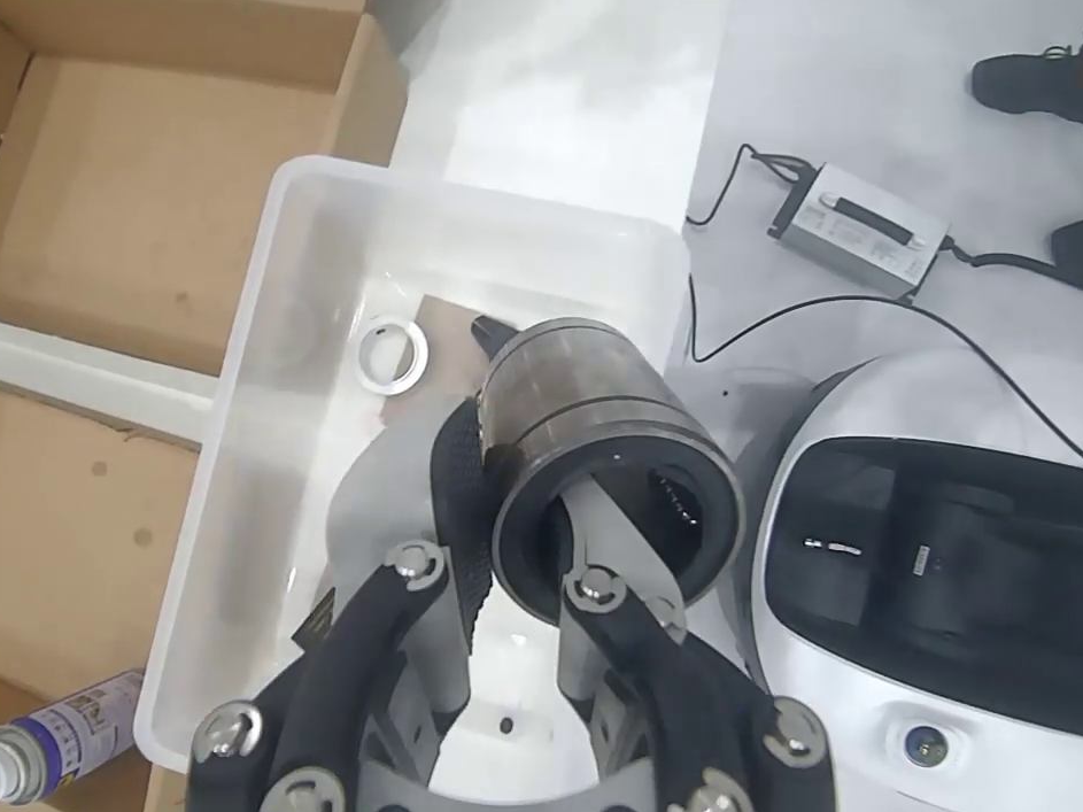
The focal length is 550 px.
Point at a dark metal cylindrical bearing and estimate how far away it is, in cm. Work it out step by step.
Position in the image: (570, 395)
Opposite edges: (496, 476), (722, 453)
Size in pixels = sqrt((722 - 496)^2 + (476 - 453)^2) = 227 px
Actual size: about 4.7 cm
Depth = focal length * actual size / size in pixels = 550 * 4.7 / 227 = 11.4 cm
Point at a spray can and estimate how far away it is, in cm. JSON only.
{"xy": [44, 749], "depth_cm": 26.2}
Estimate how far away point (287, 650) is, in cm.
34.1
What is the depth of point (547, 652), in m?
0.33
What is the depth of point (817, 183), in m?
1.01
